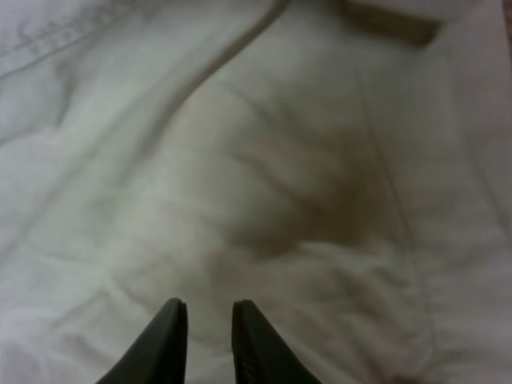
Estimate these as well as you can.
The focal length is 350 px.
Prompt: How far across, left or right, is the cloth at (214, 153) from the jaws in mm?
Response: right: 3 millimetres

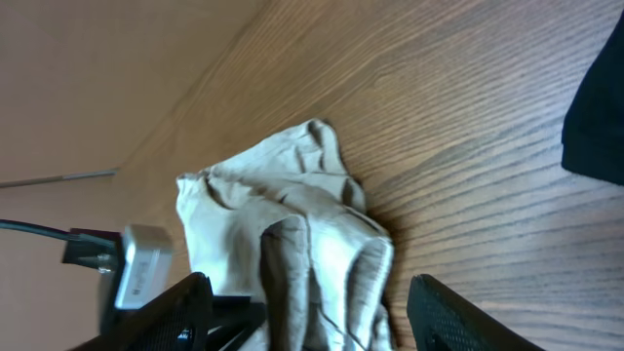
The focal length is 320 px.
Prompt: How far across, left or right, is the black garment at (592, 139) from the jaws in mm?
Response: right: 161 millimetres

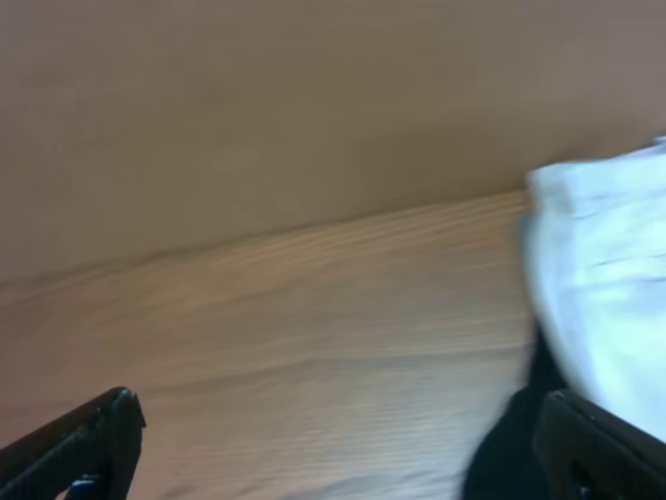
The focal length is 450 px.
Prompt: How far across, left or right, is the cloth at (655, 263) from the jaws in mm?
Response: right: 228 millimetres

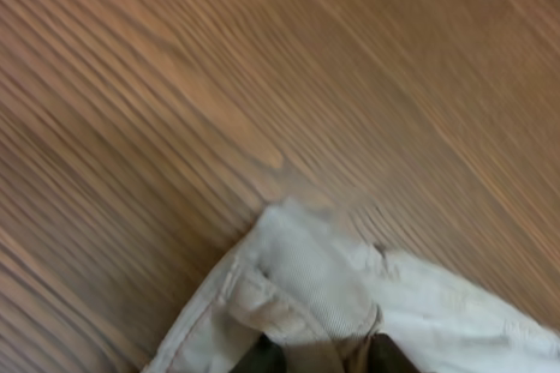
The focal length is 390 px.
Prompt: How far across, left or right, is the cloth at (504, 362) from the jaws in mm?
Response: right: 109 millimetres

